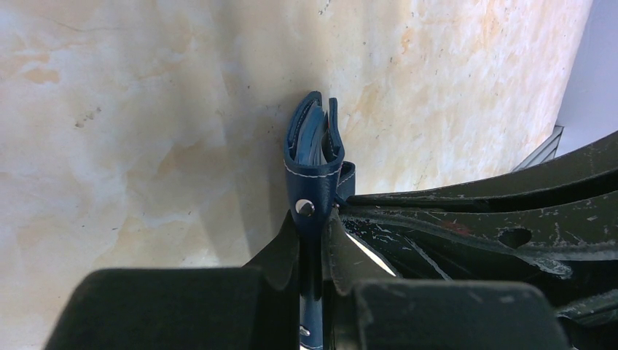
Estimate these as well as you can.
What's the 3D distance the point at (22, 54) to the point at (178, 146)?
A. 0.050 m
B. 0.025 m
C. 0.006 m
D. 0.012 m
Answer: A.
How far is the point at (83, 100) from me, looking through this camera?
A. 0.207 m
B. 0.446 m
C. 0.096 m
D. 0.045 m
Answer: C.
How far is the point at (487, 119) away from the point at (83, 100)?
A. 0.240 m
B. 0.358 m
Answer: B.
